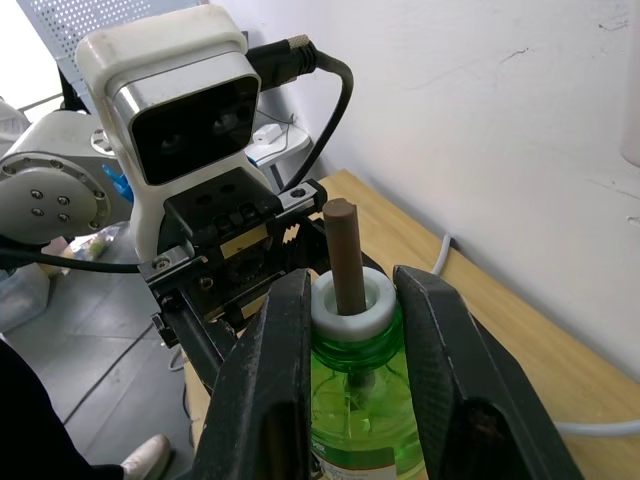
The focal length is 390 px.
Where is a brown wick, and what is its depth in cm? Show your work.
Location: (344, 256)
Opposite edges: (338, 198), (350, 314)
Size in pixels = sqrt((350 - 338)^2 + (314 - 198)^2) = 117 px
Physical size: about 2.7 cm
Distance from the camera = focal length * physical size / size in pixels = 390 * 2.7 / 117 = 9.0 cm
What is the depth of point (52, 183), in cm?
18.6
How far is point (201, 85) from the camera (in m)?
0.107
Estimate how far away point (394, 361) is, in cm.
9.1
